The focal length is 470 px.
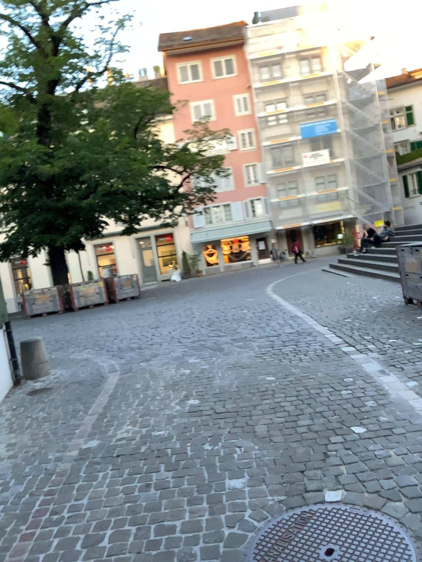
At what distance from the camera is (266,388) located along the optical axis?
13.9 ft

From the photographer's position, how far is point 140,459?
10.2 feet

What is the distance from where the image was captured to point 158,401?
4180 millimetres

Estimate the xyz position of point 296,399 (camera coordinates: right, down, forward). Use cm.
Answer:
(71, 102, 387)

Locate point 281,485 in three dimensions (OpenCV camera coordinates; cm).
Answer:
(39, 114, 256)

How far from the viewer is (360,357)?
4797 mm

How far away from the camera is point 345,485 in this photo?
8.12ft

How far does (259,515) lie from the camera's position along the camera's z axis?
231 cm

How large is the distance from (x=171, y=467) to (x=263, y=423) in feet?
2.70

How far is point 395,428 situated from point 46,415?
2.89m

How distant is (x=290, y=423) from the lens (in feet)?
11.1

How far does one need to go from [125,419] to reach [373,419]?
193cm

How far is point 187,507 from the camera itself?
247cm

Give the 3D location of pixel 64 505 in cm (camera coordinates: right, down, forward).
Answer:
(-82, 130, 266)

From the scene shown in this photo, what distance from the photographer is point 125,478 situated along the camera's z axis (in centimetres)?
287
